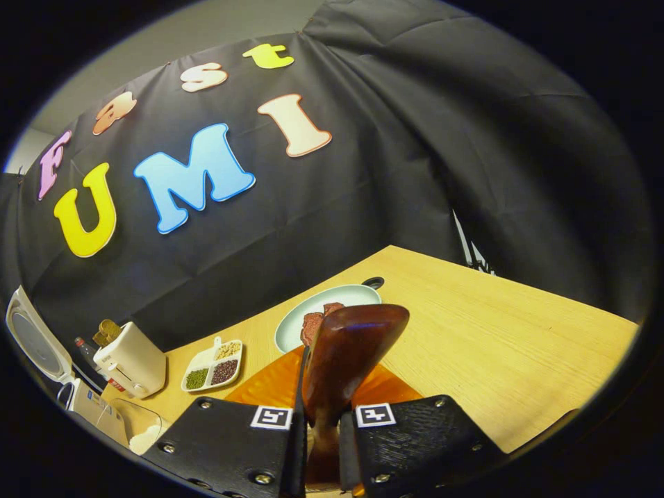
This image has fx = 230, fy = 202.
**Question:** Depth to the wooden spoon at pixel (347,346), please. Give it in cm. Roughly is fine. Tell me briefly.
**Answer:** I'd say 6 centimetres.

**Question:** How far back from point (266,392) is the desk at pixel (500,333) along the optical axis? Give it in cm. Roughly is fine. Tell me briefly.
**Answer:** 11 centimetres farther.

**Question:** So how far is point (243,105) from the wooden spoon at pixel (347,346)? Give it in cm. Roughly is fine. Tell me briefly.
**Answer:** Roughly 82 centimetres in a straight line.

**Question:** Give the 3D distance separating point (397,89) and the desk at pixel (500,333). Give it in cm. Roughly is fine. Tell me briefly.
**Answer:** Looks like 78 centimetres.

**Question:** depth of point (160,282)
Give it in cm. Roughly is fine. Tell me briefly.
**Answer:** Maybe 53 centimetres.

**Question:** Estimate depth: point (397,89). Give it in cm. Roughly is fine. Tell me briefly.
**Answer:** Roughly 54 centimetres from the viewpoint.

**Question:** how far away is point (243,105) from the camera in this shot
Give it in cm. Roughly is fine. Tell me briefly.
**Answer:** 56 centimetres from the camera.

